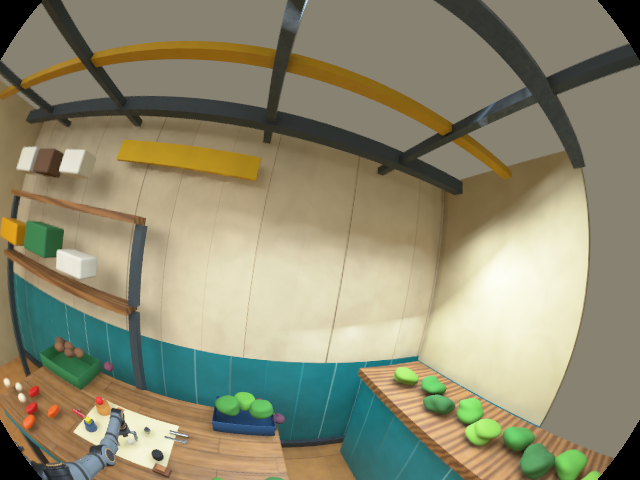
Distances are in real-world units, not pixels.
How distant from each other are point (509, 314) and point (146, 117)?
338.7 centimetres

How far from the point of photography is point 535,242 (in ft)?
3.50

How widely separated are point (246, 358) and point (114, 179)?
1864 mm

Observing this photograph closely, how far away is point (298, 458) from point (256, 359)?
1203mm

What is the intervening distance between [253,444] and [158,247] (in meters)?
1.51

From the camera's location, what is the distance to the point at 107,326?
3.829 feet

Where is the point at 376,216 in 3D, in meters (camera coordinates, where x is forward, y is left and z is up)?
(1.868, -0.490, 0.204)

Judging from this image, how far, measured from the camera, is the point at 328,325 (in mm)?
1724

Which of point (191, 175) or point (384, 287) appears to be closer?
point (191, 175)

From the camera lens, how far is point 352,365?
1779 mm

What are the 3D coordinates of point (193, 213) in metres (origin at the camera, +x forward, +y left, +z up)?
(1.450, 0.939, 0.197)

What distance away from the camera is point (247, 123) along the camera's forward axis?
1262 millimetres

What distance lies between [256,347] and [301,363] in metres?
0.40

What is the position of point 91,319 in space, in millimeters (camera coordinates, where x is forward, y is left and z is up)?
(1110, 2030, -706)

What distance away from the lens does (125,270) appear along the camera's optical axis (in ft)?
4.15

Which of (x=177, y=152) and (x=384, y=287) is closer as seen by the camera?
(x=177, y=152)

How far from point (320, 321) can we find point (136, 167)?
199.5cm

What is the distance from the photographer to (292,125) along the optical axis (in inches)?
51.18

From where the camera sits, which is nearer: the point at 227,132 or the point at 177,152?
the point at 177,152

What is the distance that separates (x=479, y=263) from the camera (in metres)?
1.58

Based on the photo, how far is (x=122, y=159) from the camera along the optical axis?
1.13 m
